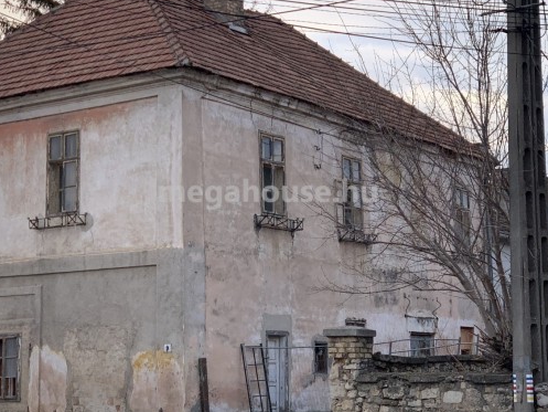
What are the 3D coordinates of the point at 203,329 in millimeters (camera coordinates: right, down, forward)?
(-1268, 2218, 20735)

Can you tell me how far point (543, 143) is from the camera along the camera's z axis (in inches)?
615

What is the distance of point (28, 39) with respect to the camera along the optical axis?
25.1 meters

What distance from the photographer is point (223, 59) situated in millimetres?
22904

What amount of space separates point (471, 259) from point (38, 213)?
877 centimetres

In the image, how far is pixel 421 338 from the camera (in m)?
27.6

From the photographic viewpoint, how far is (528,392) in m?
14.9

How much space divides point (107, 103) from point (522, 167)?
9.37 meters

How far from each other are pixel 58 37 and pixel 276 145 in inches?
204

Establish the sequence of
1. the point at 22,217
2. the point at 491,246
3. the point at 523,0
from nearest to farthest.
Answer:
1. the point at 523,0
2. the point at 491,246
3. the point at 22,217

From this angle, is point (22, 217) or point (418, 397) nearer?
point (418, 397)

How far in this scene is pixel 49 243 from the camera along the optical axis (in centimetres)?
2245

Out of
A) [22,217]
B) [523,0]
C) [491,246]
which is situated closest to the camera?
[523,0]

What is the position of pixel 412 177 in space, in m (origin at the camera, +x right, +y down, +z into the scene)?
(2.37, -0.49, 19.68)

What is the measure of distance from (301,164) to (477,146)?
5.80 metres

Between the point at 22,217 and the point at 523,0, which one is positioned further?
the point at 22,217

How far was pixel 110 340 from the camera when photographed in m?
21.3

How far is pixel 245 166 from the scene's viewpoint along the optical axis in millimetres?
22568

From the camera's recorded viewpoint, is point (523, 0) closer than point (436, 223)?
Yes

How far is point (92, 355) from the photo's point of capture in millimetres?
21477

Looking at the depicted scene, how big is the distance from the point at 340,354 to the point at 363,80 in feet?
26.1

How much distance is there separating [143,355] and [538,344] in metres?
8.16

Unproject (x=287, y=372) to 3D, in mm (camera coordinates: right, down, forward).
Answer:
(264, 3322, 23052)
